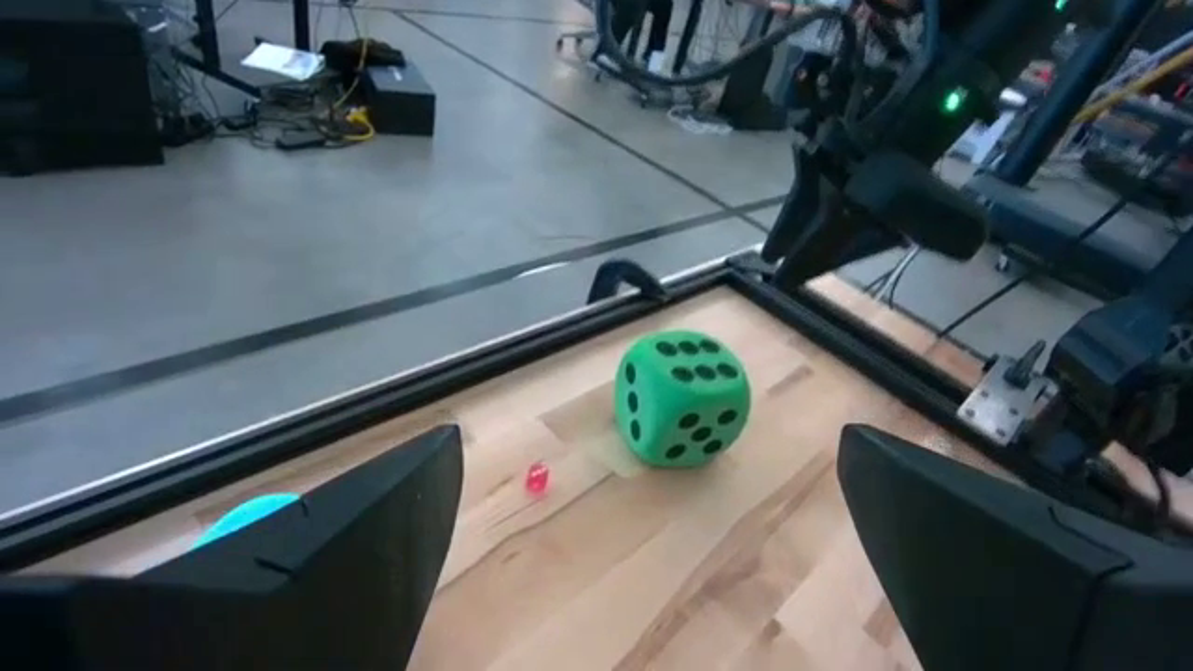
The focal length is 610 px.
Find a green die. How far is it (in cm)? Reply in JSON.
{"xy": [681, 388], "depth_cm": 42.4}
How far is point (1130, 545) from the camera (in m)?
0.063
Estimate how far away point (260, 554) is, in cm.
6.0
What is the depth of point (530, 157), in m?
3.125
